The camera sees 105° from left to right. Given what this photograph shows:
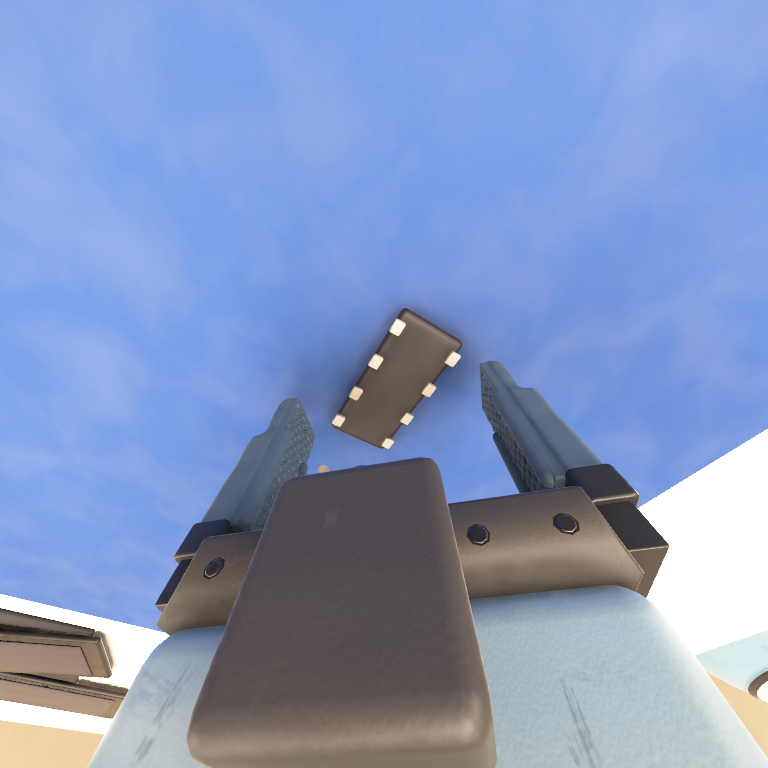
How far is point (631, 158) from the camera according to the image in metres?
0.126

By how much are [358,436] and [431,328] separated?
3.34 inches

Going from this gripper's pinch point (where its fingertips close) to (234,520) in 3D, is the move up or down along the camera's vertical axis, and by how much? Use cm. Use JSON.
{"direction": "down", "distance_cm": 3.3}

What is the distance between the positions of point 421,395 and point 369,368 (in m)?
0.036

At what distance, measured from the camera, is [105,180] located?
0.427 ft

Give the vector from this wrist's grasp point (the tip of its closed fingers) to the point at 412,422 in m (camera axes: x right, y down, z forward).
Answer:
(0.015, 0.016, 0.038)

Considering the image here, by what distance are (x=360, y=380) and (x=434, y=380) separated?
0.044 m

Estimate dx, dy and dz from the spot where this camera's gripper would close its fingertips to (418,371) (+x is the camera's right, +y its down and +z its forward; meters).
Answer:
(0.016, -0.017, 0.010)

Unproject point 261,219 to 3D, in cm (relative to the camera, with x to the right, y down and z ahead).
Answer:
(-5.8, -7.8, 13.7)

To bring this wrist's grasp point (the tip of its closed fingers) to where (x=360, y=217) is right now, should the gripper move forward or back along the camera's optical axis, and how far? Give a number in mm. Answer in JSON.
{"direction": "back", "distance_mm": 21}

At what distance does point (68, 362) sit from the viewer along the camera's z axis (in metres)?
0.175

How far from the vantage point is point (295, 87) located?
11.5cm

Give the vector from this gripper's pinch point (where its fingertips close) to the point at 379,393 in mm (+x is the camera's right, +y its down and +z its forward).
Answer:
(-7, -4, 17)

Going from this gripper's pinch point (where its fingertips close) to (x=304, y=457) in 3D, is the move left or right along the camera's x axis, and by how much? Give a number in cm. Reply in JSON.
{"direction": "left", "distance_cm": 4.4}

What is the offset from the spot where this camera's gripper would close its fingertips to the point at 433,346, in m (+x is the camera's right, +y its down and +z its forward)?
(0.023, -0.030, 0.002)

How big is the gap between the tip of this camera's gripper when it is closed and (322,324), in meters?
0.058

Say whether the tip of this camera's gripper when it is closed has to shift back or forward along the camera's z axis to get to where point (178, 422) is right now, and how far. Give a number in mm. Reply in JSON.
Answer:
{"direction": "forward", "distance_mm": 39}

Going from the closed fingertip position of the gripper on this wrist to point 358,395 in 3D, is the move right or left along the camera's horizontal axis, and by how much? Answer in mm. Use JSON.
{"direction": "left", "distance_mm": 19}

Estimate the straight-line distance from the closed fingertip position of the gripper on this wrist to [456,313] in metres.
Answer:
0.060

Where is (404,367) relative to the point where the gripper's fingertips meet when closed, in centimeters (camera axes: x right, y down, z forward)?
(0.8, -1.9, 0.9)
